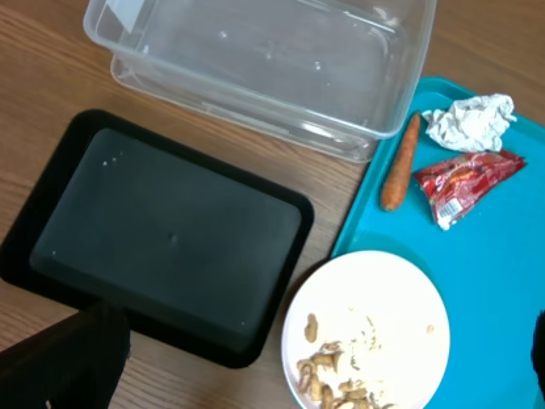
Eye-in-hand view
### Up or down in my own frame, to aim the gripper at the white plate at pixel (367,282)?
Down.

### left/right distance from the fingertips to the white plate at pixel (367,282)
Right: 3.8cm.

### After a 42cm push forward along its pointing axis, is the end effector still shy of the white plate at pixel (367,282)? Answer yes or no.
No.

